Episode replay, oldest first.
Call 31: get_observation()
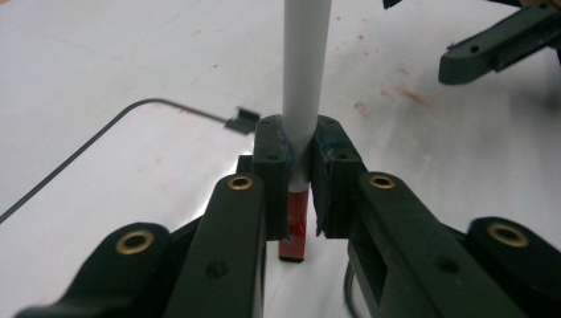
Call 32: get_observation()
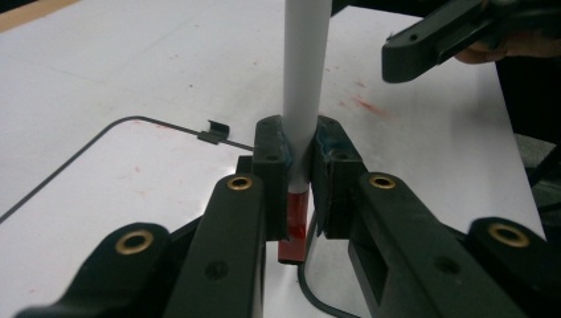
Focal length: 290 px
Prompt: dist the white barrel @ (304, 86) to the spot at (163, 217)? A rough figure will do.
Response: 12 cm

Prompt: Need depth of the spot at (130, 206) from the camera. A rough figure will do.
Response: 16 cm

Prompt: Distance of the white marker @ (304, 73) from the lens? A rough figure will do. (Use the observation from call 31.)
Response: 8 cm

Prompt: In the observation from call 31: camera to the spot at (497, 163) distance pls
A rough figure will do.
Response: 18 cm

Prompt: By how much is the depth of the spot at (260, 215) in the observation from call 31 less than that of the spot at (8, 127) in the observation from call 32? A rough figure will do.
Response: 15 cm

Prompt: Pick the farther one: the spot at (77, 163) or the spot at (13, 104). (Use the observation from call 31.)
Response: The spot at (13, 104)

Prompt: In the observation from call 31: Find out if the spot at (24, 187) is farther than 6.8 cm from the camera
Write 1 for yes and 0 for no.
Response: 1

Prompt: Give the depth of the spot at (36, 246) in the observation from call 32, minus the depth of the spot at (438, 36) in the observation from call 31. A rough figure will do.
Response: -14 cm

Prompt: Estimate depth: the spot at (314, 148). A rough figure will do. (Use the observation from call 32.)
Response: 10 cm

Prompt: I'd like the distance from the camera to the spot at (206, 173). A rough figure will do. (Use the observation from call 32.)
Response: 18 cm

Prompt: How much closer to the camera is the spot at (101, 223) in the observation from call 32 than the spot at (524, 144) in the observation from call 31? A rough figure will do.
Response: 4 cm

